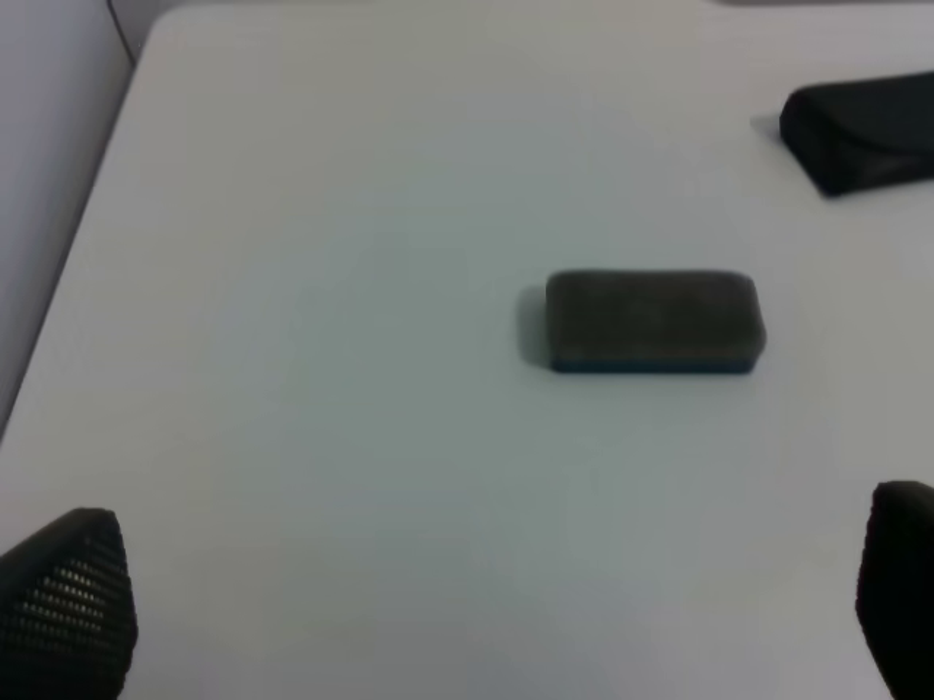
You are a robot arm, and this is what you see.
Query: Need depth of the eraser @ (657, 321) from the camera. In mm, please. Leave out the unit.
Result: 462
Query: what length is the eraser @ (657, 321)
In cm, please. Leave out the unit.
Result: 11.2
